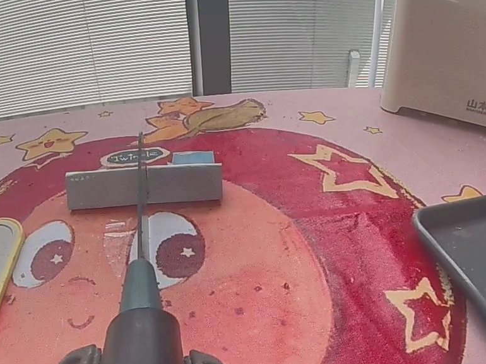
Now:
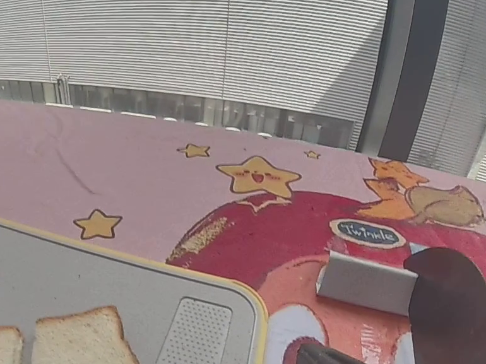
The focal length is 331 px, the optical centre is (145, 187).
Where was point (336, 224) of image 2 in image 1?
[106, 158]
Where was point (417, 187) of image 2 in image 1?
[199, 111]
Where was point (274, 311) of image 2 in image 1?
[34, 230]
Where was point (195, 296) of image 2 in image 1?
out of view
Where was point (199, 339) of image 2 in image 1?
out of view
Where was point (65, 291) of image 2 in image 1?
out of view
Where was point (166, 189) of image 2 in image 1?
out of view
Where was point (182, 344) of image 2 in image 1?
out of view
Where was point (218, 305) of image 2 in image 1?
out of view
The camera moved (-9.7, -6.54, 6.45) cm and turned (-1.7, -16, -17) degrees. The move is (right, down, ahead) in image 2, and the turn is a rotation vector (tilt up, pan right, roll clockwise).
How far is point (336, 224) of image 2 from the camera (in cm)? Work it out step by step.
In image 1: (106, 158)
Lens distortion: too large to triangulate
Estimated depth ≈ 25.1 cm
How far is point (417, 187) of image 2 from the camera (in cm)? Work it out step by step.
In image 1: (199, 111)
Lens distortion: too large to triangulate
Estimated depth ≈ 29.8 cm
